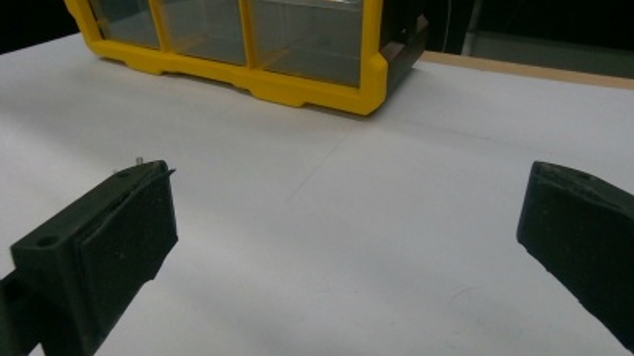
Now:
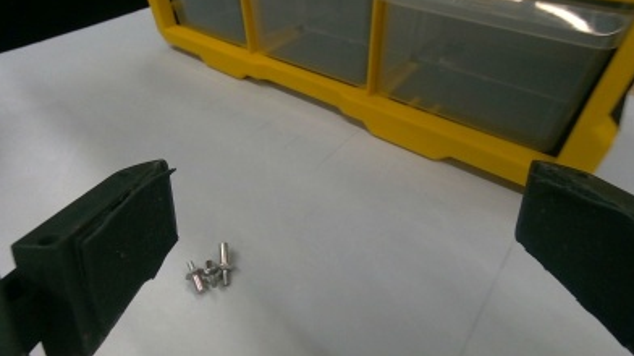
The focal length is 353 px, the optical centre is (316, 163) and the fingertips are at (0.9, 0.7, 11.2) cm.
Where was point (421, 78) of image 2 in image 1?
[290, 57]
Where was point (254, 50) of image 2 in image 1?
[167, 51]
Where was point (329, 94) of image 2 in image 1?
[223, 73]
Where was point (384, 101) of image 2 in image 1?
[261, 72]
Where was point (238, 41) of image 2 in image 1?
[154, 45]
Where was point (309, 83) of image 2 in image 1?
[208, 68]
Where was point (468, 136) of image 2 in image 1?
[315, 85]
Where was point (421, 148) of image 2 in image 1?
[288, 100]
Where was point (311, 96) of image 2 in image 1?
[211, 78]
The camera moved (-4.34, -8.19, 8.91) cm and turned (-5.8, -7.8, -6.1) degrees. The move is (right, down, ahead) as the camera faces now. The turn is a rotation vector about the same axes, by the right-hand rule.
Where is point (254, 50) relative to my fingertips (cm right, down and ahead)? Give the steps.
Match in image 1: (167, 51)
Lens distortion: small
Corrected for the turn = (167, 51) rotated by (5.8, 7.8, 6.1) degrees = (230, 3)
Parallax in y = 3 − 50 = -47 px
Pixels from centre = 3 − 163 = -160 px
Depth = (focal length × move down − pixels from centre × move ahead) / parallax = (353 × (-8.19) − (-160) × 8.91) / (-47) = (-2891.07 − (-1425.6)) / (-47) = -1465.47 / (-47) = 31.2 cm
Right of the camera = (x − centre x) × depth / focal length = (254 − 316) × 31.2 / 353 = -5.5 cm
Down from the camera = (y − centre y) × depth / focal length = (50 − 163) × 31.2 / 353 = -10.0 cm
Offset = (right, down, depth) − fingertips = (-5.5, -10.0, 31.2) − (0.9, 0.7, 11.2) = (-6.4, -10.7, 20.0) cm
If I closed now, would that point be between the fingertips? no
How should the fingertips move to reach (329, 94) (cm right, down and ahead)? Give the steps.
Match in image 1: (223, 73)
Lens distortion: small
Corrected for the turn = (223, 73) rotated by (5.8, 7.8, 6.1) degrees = (283, 30)
Parallax in y = 30 − 94 = -64 px
Pixels from centre = 30 − 163 = -133 px
Depth = (focal length × move down − pixels from centre × move ahead) / parallax = (353 × (-8.19) − (-133) × 8.91) / (-64) = (-2891.07 − (-1185.03)) / (-64) = -1706.04 / (-64) = 26.7 cm
Right of the camera = (x − centre x) × depth / focal length = (329 − 316) × 26.7 / 353 = 1.0 cm
Down from the camera = (y − centre y) × depth / focal length = (94 − 163) × 26.7 / 353 = -5.2 cm
Offset = (right, down, depth) − fingertips = (1.0, -5.2, 26.7) − (0.9, 0.7, 11.2) = (0.1, -5.9, 15.5) cm
If I closed now, would that point be between the fingertips? no
